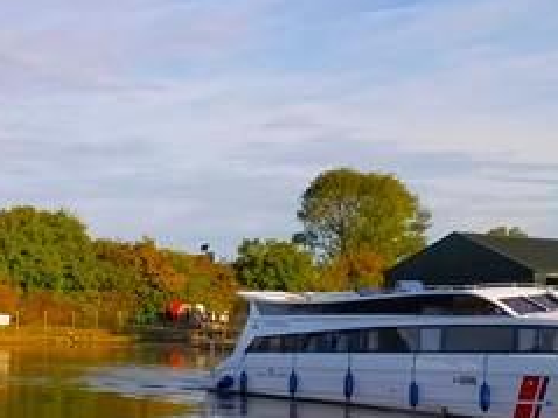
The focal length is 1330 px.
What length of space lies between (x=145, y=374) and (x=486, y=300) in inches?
693

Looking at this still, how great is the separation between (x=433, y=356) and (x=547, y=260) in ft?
127

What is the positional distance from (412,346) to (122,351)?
35.1 metres

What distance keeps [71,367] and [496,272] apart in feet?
81.6

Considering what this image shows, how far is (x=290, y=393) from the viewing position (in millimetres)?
35266

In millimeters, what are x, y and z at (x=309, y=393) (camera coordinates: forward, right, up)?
(34558, 782, -4776)

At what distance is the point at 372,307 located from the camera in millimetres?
34490

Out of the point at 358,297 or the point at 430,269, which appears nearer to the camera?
the point at 358,297

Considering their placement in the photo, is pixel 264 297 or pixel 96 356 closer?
pixel 264 297

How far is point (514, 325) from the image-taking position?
95.1 feet

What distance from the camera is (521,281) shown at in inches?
2548

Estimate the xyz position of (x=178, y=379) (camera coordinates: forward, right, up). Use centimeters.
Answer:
(4306, -325, -554)

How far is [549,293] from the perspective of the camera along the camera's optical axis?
105 feet

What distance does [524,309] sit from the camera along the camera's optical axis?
3026 centimetres

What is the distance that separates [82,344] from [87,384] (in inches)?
1305

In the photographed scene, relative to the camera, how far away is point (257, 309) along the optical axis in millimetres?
37516

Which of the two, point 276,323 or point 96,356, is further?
point 96,356

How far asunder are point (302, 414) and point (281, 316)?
18.8ft

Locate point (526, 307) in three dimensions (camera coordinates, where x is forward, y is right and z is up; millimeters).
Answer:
(30395, 5520, -2206)

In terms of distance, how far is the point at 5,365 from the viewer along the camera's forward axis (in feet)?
166

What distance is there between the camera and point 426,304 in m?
32.6
